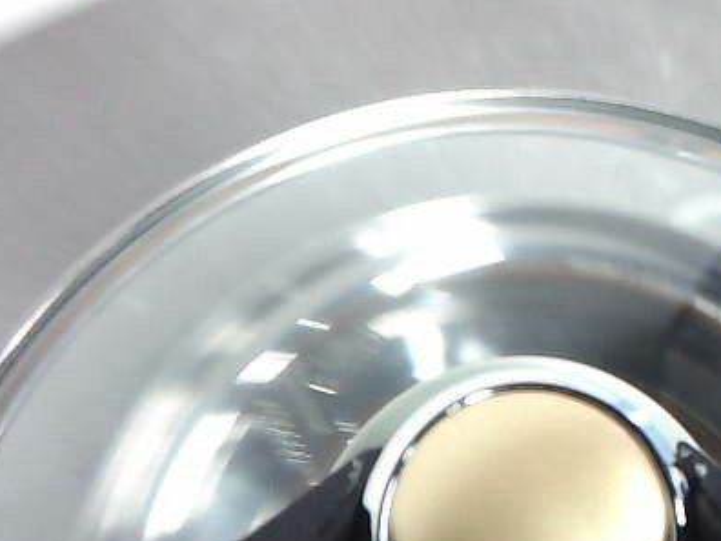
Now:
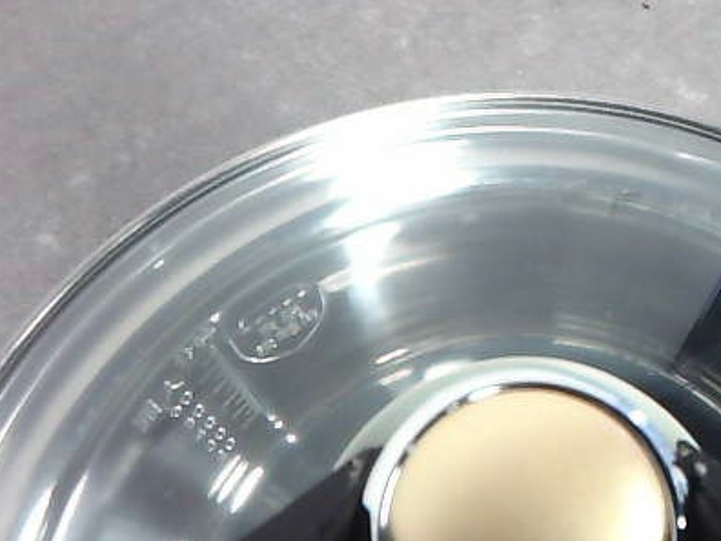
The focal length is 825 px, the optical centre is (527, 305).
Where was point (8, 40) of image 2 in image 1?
[118, 144]
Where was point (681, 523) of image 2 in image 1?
moved
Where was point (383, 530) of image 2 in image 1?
moved
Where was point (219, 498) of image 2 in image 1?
hidden
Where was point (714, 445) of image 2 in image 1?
hidden
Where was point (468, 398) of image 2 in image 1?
moved
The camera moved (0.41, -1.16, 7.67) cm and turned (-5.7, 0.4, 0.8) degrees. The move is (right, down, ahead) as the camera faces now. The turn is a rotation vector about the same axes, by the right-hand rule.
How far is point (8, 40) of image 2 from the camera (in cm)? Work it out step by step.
Same point in image 1: (118, 144)
Lens distortion: small
Corrected for the turn = (118, 144) rotated by (5.7, -0.4, -0.8) degrees = (98, 62)
Parallax in x = 98 − 8 = 90 px
Pixels from centre = 98 − 527 = -429 px
Depth = (focal length × move right − pixels from centre × move ahead) ÷ parallax = (825 × 0.41 − (-429) × 7.67) ÷ 90 = (338.25 − (-3290.43)) ÷ 90 = 3628.68 ÷ 90 = 40.3 cm
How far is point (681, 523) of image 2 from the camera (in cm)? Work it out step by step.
Same point in image 1: it moved, so can't triangulate
Depth ≈ 11.2 cm
